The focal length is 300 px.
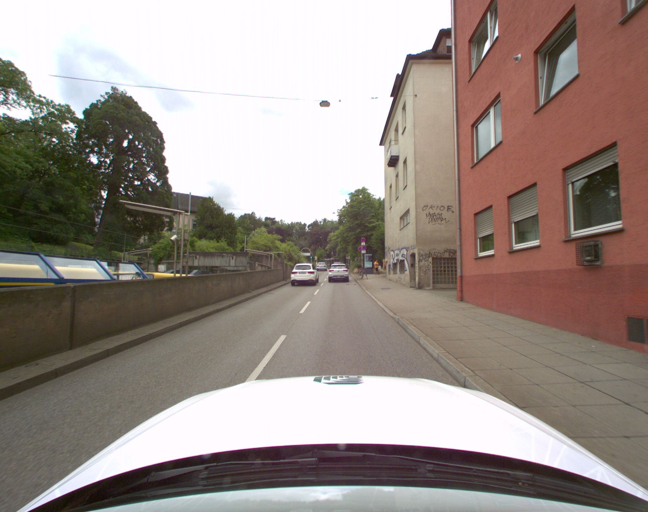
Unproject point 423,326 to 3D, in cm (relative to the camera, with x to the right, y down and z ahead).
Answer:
(218, 152, 638)

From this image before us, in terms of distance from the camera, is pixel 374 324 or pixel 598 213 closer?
pixel 598 213

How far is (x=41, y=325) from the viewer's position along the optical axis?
15.1 feet

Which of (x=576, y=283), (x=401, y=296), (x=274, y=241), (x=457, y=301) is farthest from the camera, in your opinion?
(x=274, y=241)

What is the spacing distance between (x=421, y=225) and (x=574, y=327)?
11.2 meters

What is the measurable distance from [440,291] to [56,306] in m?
13.1

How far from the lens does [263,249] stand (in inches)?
1006

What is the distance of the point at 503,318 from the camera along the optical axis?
6712 mm

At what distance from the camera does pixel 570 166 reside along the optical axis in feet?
18.2

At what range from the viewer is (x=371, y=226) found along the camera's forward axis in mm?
37288

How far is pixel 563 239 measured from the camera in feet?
18.2

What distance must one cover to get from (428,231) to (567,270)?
10.7 m

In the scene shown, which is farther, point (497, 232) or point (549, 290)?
point (497, 232)

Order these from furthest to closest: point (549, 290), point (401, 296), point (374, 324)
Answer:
point (401, 296) → point (374, 324) → point (549, 290)

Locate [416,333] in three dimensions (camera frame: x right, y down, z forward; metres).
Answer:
(1.85, 1.52, 5.80)

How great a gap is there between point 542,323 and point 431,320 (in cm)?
223

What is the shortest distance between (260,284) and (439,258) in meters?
10.1

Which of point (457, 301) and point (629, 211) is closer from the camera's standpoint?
point (629, 211)

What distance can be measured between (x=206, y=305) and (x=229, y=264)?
15961 mm

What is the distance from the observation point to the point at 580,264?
16.9ft

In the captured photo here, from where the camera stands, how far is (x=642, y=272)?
4.07 meters

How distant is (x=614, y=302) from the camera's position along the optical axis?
449 cm

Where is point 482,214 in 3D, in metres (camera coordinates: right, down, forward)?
(4.83, -1.25, 8.91)
